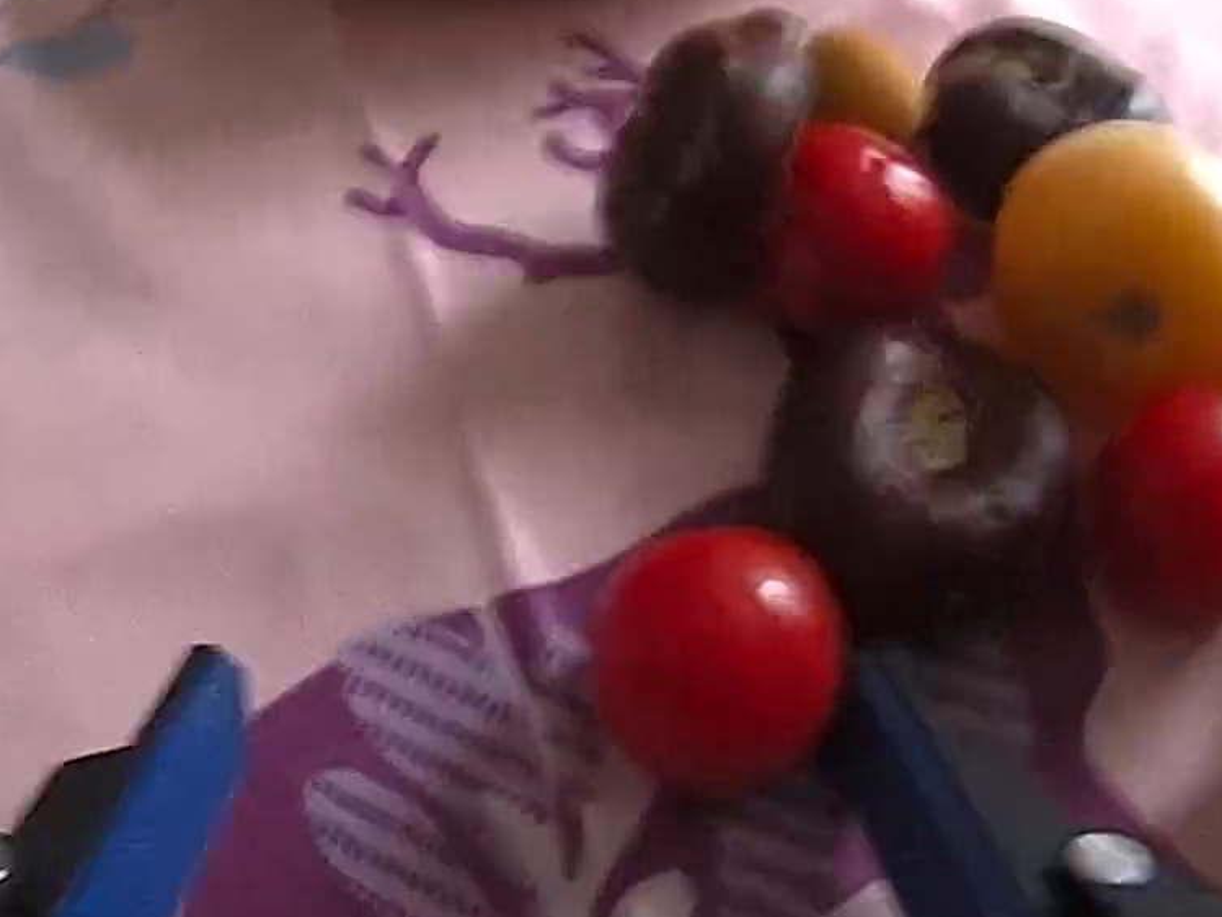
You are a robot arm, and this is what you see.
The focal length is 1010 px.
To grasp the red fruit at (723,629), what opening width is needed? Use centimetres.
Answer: 2.7 centimetres
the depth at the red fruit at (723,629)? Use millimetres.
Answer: 102 millimetres
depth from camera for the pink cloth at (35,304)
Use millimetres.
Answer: 183 millimetres
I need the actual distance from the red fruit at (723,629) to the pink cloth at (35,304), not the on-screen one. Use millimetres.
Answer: 151 millimetres
